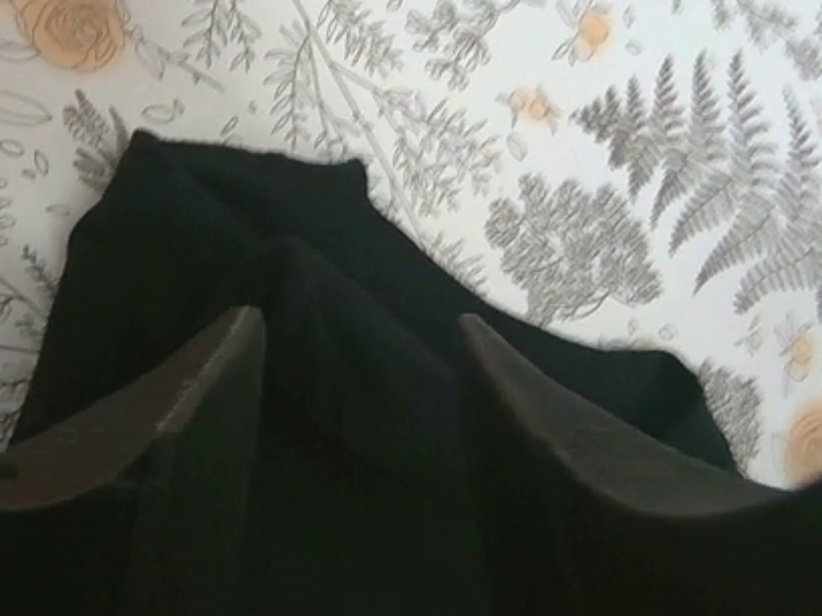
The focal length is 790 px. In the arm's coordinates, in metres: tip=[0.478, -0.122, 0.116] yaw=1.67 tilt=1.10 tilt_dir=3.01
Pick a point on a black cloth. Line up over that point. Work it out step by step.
Black cloth: pixel (367, 606)
Where the gripper would land: (228, 348)
Gap right in the picture ~ 0.043 m
Gap up in the picture ~ -0.076 m
Picture right, in the arm's axes = (cos(yaw), sin(yaw)) = (cos(1.67), sin(1.67)) = (-0.099, 0.995)
Picture up, in the arm's axes = (-sin(yaw), cos(yaw)) = (-0.995, -0.099)
Move = gap right * picture right + gap up * picture up = 0.043 * (-0.099, 0.995) + (-0.076) * (-0.995, -0.099) = (0.071, 0.050) m
Goal = tip + move = (0.478, -0.122) + (0.071, 0.050) = (0.549, -0.072) m
Distance to move = sqrt(0.071**2 + 0.050**2) = 0.087 m
Lined up before the move (within 0.02 m)? 0.087 >= 0.02, so no
